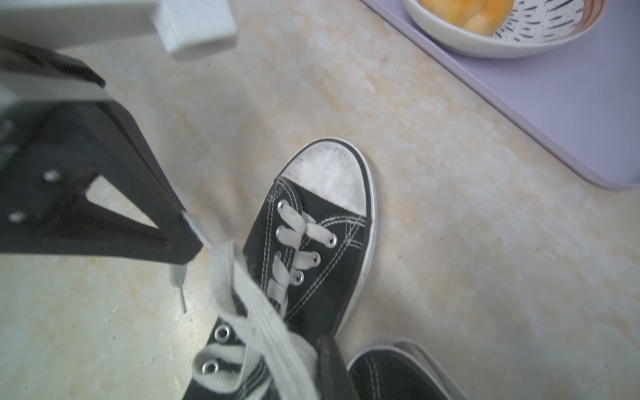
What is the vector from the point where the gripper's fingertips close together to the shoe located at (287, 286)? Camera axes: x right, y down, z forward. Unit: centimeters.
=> (-1.9, -0.5, 4.9)
